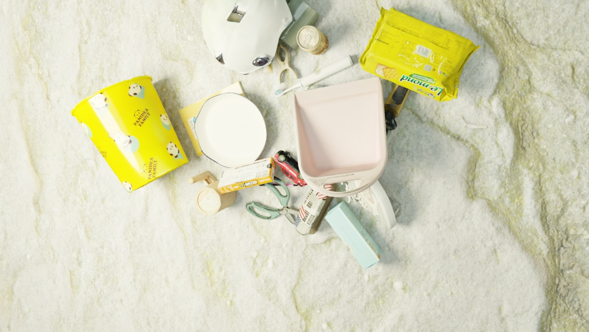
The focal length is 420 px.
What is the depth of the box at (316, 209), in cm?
110.5
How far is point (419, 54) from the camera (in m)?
0.943
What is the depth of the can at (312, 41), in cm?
103.5
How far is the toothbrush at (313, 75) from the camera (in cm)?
109.4
